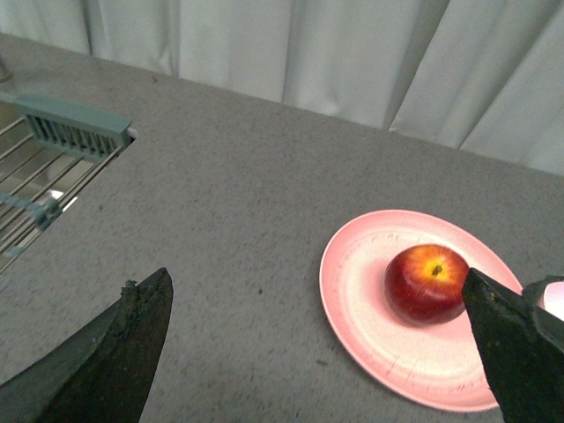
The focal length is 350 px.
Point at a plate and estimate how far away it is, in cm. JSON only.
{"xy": [361, 299], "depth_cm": 37.7}
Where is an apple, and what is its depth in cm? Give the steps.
Location: (426, 281)
Opposite edges: (418, 322), (432, 243)
Apparent size = √((432 − 418)² + (322 − 243)²) = 80 px
True size ≈ 7.6 cm
Distance = focal length × true size ÷ apparent size = 350 × 7.6 ÷ 80 = 33.2 cm
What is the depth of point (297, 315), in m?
0.363
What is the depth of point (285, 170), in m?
0.524
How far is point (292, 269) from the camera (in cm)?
40.2
